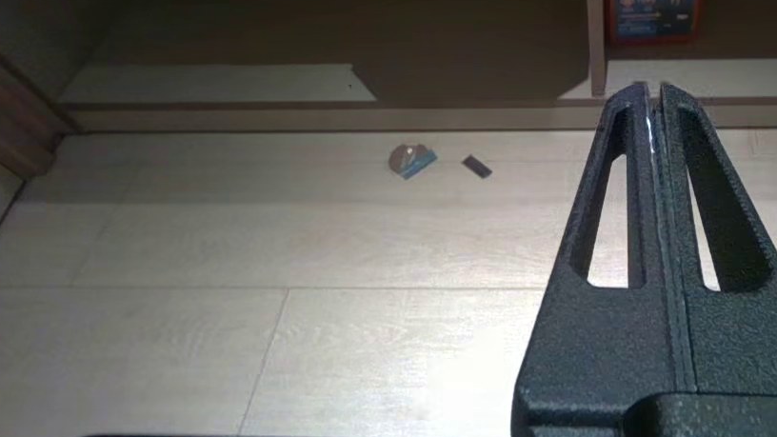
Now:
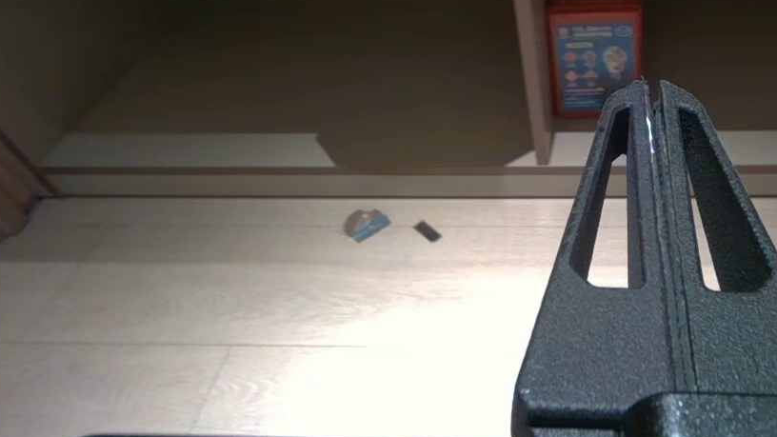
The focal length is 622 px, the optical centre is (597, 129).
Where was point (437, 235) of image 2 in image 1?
[487, 171]
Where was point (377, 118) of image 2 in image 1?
[415, 46]
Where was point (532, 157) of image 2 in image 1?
[587, 88]
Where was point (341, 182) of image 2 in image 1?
[381, 115]
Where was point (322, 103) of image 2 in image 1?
[353, 29]
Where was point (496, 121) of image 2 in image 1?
[544, 48]
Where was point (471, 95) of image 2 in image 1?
[514, 20]
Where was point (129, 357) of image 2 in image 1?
[184, 301]
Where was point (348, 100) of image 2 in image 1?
[380, 26]
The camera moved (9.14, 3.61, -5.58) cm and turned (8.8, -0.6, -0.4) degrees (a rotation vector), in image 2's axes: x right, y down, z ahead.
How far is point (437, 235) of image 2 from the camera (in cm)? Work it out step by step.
Match in image 1: (487, 171)
Lens distortion: small
With the camera's turn undone = (487, 171) rotated by (-8.8, 0.6, 0.4) degrees = (491, 268)
Shift in x = 491 − 437 = 54 px
Pixels from centre = 491 − 597 = -106 px
Depth = (focal length × move right − pixels from centre × move ahead) ÷ shift = (622 × 9.14 − (-106) × (-5.58)) ÷ 54 = (5685.08 − 591.48) ÷ 54 = 5093.6 ÷ 54 = 94.3 cm
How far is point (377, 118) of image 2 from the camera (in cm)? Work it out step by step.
Match in image 1: (415, 46)
Lens distortion: small
With the camera's turn undone = (415, 46) rotated by (-8.8, 0.6, 0.4) degrees = (424, 141)
Shift in x = 424 − 377 = 47 px
Pixels from centre = 424 − 597 = -173 px
Depth = (focal length × move right − pixels from centre × move ahead) ÷ shift = (622 × 9.14 − (-173) × (-5.58)) ÷ 47 = (5685.08 − 965.34) ÷ 47 = 4719.74 ÷ 47 = 100.4 cm
